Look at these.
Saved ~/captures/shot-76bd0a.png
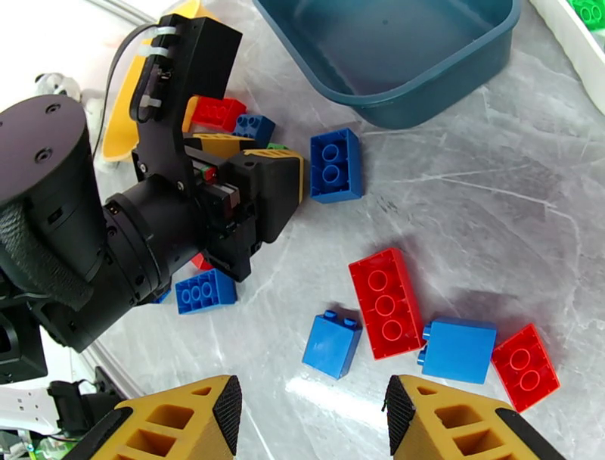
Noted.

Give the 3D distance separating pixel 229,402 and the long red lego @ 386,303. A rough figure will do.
14 cm.

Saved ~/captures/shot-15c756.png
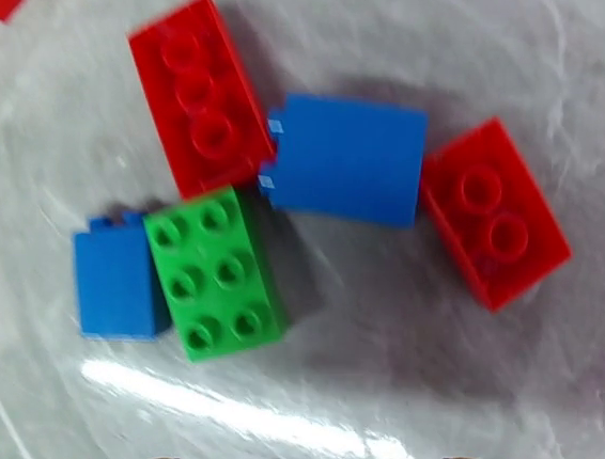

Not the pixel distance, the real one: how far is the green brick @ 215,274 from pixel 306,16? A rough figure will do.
10 cm.

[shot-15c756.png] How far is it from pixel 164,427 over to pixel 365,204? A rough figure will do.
11 cm.

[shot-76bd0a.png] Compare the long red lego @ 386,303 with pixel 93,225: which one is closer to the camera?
Pixel 93,225.

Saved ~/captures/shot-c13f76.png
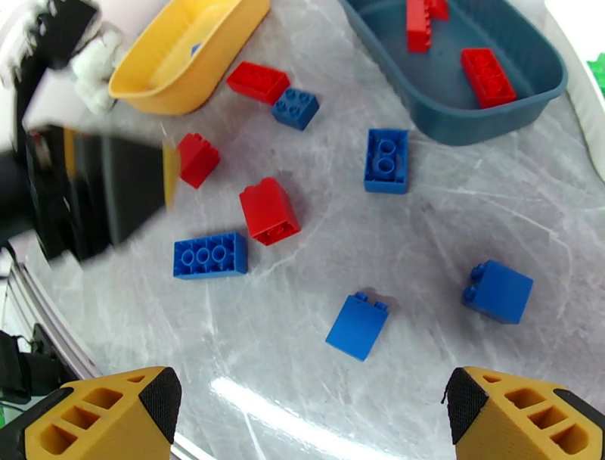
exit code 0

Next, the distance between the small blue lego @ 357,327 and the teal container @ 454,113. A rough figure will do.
16 cm.

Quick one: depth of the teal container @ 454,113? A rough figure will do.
18 cm.

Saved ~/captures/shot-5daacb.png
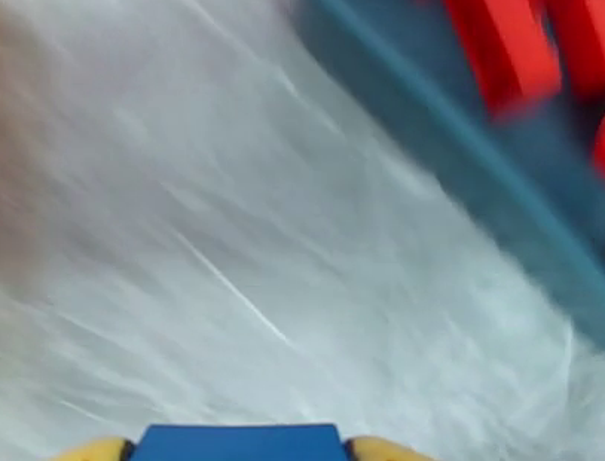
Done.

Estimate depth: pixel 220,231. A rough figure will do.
23 cm.

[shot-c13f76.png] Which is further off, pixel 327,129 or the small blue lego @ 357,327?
Pixel 327,129.

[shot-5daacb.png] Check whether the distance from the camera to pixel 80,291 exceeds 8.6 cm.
Yes.

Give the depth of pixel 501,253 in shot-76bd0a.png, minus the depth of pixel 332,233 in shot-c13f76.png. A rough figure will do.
-8 cm.

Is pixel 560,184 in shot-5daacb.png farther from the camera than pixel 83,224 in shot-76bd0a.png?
Yes.

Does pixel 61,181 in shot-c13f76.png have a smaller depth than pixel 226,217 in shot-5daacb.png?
Yes.

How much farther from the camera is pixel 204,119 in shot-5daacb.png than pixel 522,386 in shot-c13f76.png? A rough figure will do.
16 cm.

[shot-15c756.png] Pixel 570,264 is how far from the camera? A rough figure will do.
14 cm.

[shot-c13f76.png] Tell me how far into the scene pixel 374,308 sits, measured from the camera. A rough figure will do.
21 cm.

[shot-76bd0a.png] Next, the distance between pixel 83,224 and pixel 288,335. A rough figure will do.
19 cm.

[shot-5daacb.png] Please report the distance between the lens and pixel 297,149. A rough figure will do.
23 cm.

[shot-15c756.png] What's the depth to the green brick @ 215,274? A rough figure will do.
13 cm.

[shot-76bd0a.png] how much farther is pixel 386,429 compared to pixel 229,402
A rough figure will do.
11 cm.

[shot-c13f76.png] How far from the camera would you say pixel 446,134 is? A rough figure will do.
22 cm.

